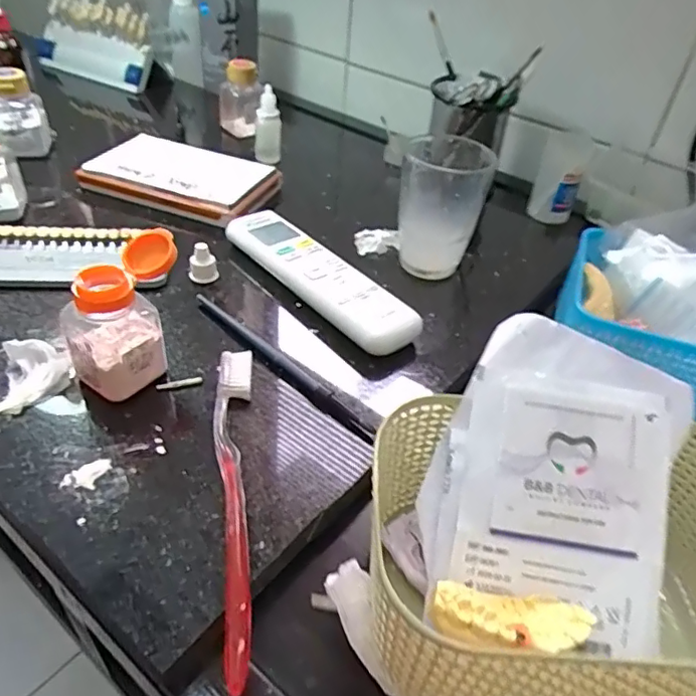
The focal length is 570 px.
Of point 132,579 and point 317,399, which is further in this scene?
point 317,399

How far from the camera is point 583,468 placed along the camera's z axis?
250mm

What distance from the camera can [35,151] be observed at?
56.4cm

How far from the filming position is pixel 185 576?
25.2 cm

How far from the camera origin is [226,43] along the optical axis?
707mm

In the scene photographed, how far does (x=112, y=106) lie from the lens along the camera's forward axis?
0.808 m

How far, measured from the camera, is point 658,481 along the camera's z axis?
250mm

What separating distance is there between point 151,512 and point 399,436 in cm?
12.5

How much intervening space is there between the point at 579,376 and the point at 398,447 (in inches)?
3.57

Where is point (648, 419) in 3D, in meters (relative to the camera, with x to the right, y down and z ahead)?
(0.136, 0.032, 0.255)

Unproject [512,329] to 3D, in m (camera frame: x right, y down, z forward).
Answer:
(0.079, -0.009, 0.271)

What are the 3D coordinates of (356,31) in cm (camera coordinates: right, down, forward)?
(1.7, -62.9, 112.8)

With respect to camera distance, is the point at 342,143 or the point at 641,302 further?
the point at 342,143

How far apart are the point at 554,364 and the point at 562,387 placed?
0.012 metres

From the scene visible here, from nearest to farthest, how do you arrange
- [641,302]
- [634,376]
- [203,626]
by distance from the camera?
[203,626]
[634,376]
[641,302]

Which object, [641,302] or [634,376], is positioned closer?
[634,376]

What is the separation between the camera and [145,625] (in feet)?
0.776

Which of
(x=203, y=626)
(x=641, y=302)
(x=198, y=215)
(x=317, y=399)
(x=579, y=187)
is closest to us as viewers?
(x=203, y=626)

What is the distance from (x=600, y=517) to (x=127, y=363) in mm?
249

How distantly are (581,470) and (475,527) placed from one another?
2.11 inches

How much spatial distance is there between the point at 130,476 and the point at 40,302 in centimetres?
16.8

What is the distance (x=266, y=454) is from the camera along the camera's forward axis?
0.998 feet

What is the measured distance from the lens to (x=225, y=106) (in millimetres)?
616
